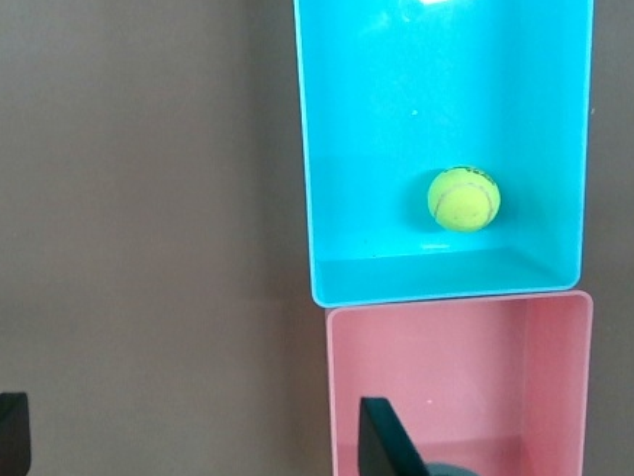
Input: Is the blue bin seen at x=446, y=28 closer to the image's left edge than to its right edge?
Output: No
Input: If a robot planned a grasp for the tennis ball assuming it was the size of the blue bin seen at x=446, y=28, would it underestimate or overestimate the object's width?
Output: Overestimate
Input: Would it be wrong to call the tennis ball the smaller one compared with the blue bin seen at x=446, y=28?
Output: No
